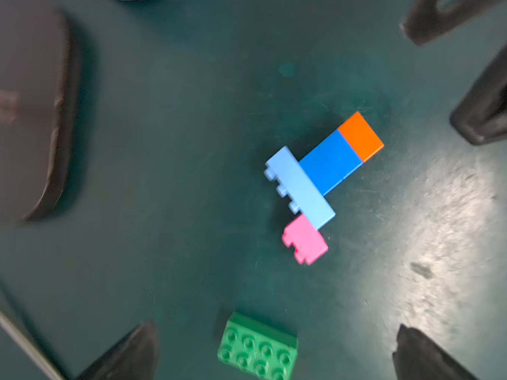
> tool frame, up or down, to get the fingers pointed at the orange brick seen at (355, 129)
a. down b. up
b.
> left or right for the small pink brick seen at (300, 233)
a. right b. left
a.
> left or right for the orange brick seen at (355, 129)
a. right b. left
a.
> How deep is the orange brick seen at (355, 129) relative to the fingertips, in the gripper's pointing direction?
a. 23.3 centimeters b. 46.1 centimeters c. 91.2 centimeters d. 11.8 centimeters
d.
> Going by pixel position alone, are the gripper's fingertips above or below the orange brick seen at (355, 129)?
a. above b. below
b.
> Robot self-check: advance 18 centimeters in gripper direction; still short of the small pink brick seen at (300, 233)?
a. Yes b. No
b.
